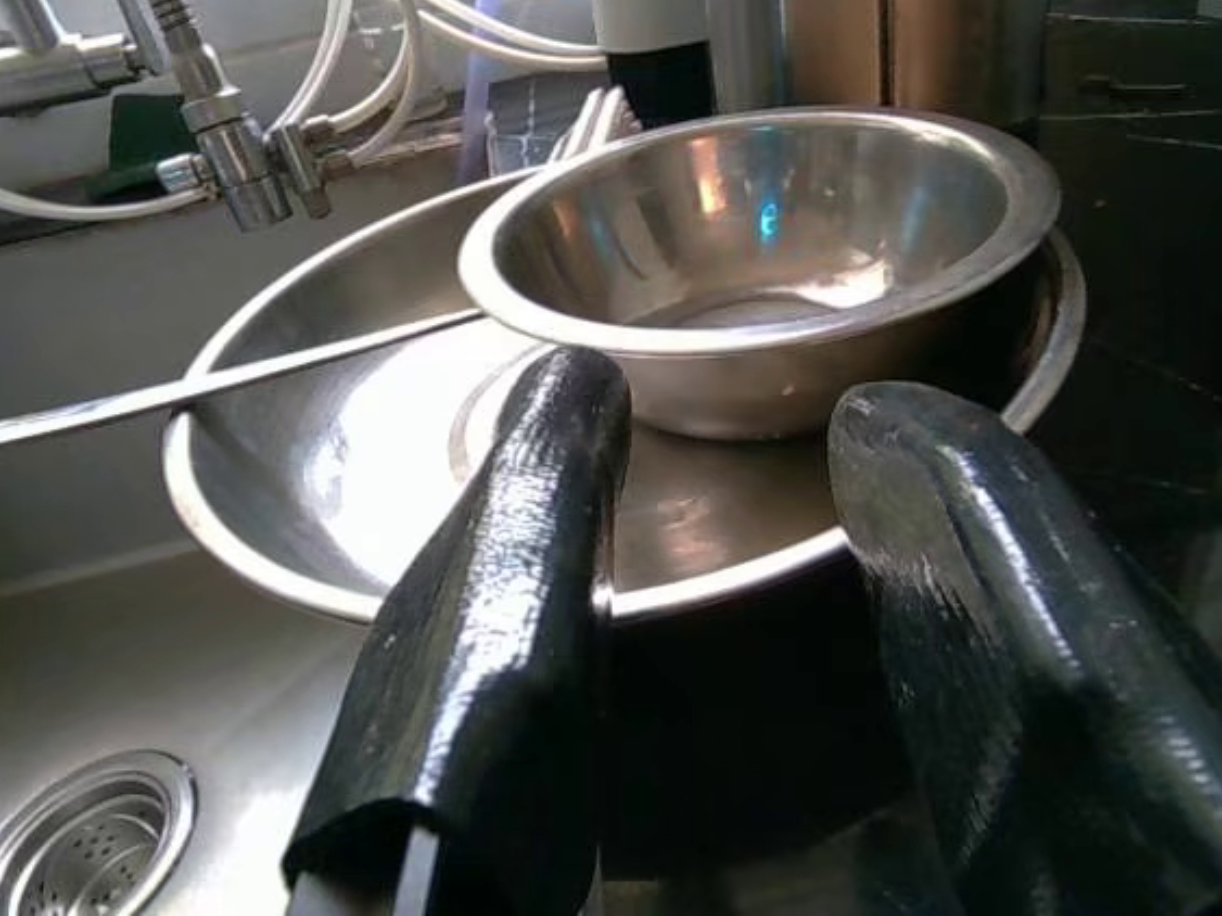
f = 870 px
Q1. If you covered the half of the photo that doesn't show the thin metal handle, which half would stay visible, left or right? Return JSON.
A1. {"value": "left"}

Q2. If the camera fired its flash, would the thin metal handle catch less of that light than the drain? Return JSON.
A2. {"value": "no"}

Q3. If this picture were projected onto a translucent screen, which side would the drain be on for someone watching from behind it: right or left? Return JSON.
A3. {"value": "right"}

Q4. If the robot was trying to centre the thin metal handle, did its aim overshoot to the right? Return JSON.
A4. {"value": "yes"}

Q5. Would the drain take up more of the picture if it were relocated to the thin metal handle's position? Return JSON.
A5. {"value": "yes"}

